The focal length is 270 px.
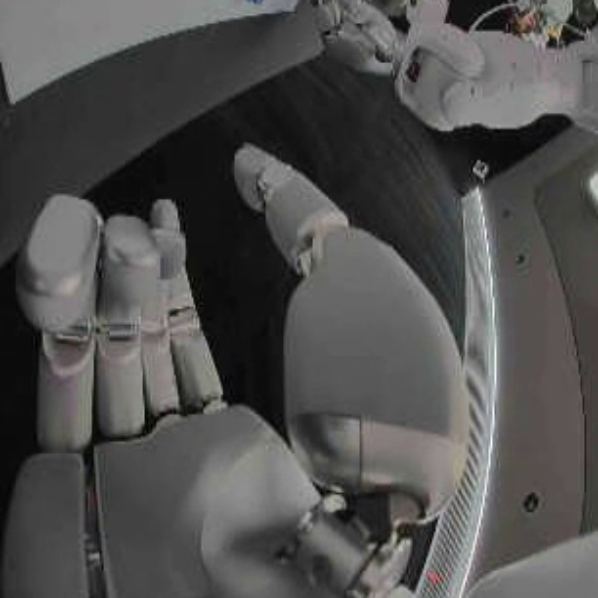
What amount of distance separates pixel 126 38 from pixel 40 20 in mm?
76

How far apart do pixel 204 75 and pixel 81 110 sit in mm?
185

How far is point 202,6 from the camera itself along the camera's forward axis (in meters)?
0.162

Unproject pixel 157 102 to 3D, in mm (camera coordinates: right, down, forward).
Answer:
(-153, -180, 233)

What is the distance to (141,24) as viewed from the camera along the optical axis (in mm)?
124

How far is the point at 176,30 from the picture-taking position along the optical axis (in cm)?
16.1

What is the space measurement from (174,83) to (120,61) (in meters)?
0.104

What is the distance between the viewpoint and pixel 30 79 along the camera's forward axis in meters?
0.074

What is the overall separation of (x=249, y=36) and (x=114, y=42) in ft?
0.763

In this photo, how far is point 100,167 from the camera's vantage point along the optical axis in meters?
0.224

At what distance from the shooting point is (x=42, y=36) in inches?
2.50

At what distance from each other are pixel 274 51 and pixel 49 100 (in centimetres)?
42.6

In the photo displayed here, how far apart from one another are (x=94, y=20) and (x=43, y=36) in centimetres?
3.6

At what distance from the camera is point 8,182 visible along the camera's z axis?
11.0 centimetres

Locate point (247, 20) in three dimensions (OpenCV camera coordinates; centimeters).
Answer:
(-4.7, -27.4, 24.8)

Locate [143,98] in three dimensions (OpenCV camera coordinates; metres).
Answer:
(-0.154, -0.168, 0.206)

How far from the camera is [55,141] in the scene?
13.5 cm

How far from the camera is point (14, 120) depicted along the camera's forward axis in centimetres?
8.4
